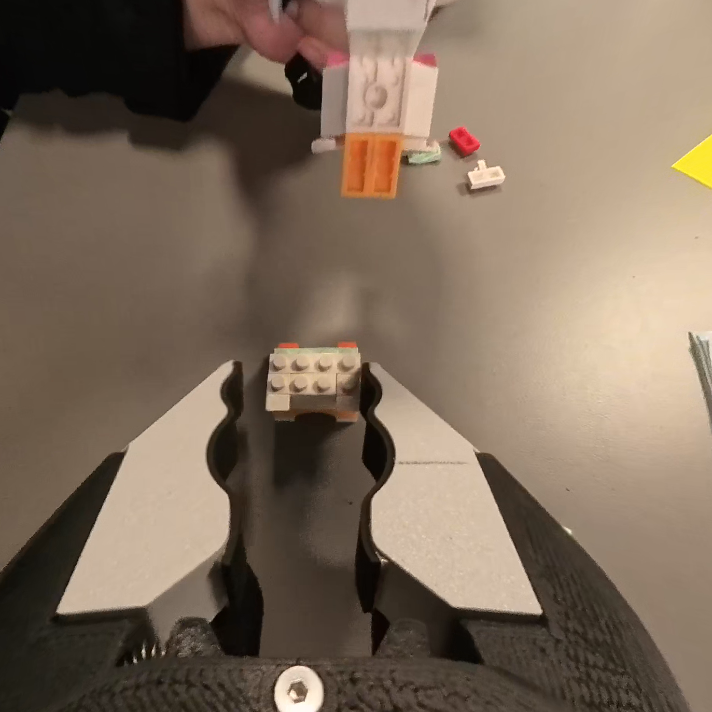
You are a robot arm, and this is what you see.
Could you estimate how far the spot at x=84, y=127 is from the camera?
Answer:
The range from the camera to the spot at x=84, y=127 is 24.6 centimeters.
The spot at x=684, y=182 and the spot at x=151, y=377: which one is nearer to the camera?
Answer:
Out of the spot at x=684, y=182 and the spot at x=151, y=377, closest to the camera is the spot at x=151, y=377.
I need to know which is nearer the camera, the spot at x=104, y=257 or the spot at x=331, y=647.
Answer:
Measured from the camera, the closer of the spot at x=104, y=257 and the spot at x=331, y=647 is the spot at x=331, y=647.
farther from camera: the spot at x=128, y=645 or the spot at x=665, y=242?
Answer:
Between the spot at x=128, y=645 and the spot at x=665, y=242, the one lying at greater depth is the spot at x=665, y=242.
